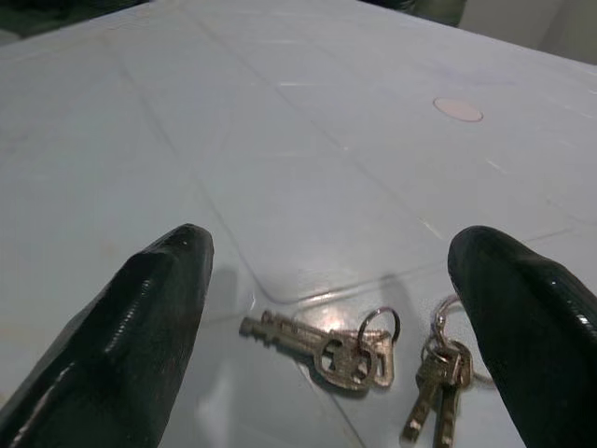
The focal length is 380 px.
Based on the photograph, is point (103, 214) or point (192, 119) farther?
point (192, 119)

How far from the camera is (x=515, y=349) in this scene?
74 mm

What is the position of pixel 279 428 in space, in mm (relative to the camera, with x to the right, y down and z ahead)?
(-6, 70, 128)

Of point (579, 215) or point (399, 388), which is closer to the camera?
point (399, 388)

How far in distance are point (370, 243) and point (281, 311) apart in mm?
67

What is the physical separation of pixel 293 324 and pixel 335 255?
0.047 meters

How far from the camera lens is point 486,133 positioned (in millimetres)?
339

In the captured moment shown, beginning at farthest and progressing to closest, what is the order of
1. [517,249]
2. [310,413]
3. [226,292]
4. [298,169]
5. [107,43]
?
[107,43]
[298,169]
[226,292]
[310,413]
[517,249]

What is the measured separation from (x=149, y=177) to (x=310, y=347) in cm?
13.0

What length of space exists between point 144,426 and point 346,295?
11.9cm

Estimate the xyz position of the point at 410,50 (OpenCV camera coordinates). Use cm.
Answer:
(15.1, -22.6, 49.8)

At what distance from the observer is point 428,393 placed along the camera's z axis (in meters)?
0.143

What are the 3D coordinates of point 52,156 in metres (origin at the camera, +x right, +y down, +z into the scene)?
(-0.136, -0.037, 0.211)

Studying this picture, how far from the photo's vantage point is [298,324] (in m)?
0.158

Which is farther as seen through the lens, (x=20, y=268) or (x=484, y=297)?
(x=20, y=268)

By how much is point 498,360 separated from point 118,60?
350 mm

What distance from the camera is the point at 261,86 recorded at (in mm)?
328

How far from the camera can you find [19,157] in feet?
0.675

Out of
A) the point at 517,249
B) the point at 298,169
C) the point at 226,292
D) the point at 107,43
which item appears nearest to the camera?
the point at 517,249

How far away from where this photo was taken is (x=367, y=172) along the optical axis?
255 mm

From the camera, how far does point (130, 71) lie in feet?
1.003

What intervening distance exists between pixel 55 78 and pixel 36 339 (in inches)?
8.67

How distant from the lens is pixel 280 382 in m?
0.139
